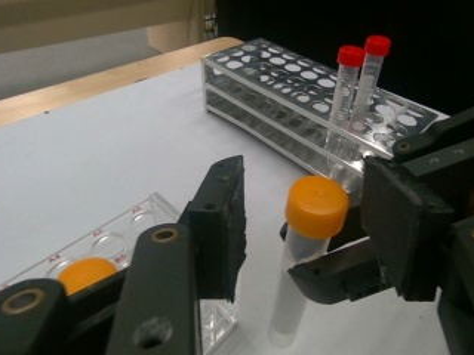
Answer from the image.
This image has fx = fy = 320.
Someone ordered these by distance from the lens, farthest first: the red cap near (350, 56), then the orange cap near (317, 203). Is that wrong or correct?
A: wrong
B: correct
B
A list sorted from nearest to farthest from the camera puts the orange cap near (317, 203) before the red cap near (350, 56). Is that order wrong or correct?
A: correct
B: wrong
A
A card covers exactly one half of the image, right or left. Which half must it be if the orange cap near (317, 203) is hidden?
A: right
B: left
A
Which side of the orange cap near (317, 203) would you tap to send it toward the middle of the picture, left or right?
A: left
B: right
B
